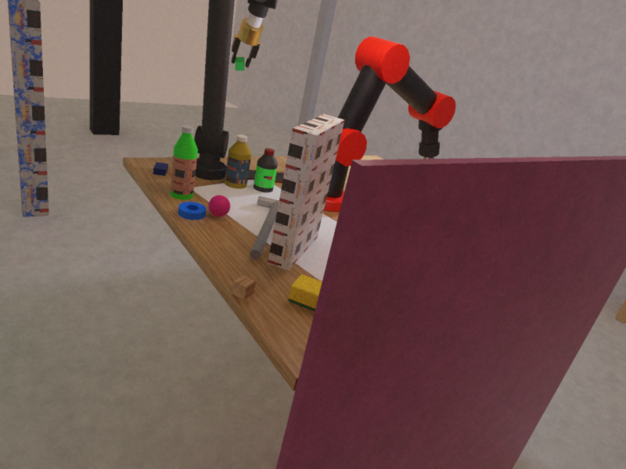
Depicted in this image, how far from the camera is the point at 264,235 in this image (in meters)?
1.179

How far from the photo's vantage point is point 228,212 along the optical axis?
1.266m

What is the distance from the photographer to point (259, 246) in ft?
3.684

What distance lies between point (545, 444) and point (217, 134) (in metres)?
1.765

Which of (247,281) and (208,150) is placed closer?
(247,281)

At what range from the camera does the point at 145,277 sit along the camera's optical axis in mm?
2448

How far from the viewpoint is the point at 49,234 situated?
2.617 meters

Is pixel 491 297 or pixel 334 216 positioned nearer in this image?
pixel 491 297

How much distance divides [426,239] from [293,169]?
360 millimetres

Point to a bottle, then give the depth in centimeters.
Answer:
[238,163], 143.5 centimeters

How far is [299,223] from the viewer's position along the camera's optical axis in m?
1.053

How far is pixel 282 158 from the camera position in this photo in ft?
5.999

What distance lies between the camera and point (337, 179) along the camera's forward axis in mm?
1444

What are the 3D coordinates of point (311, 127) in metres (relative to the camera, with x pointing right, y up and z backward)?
(-0.002, 0.225, -1.015)

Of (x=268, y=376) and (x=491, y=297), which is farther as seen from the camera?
(x=268, y=376)

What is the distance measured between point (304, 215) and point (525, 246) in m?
0.458

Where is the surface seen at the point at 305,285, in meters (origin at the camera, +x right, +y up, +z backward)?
(-0.015, -0.104, -0.988)

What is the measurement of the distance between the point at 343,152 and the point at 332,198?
15.3cm
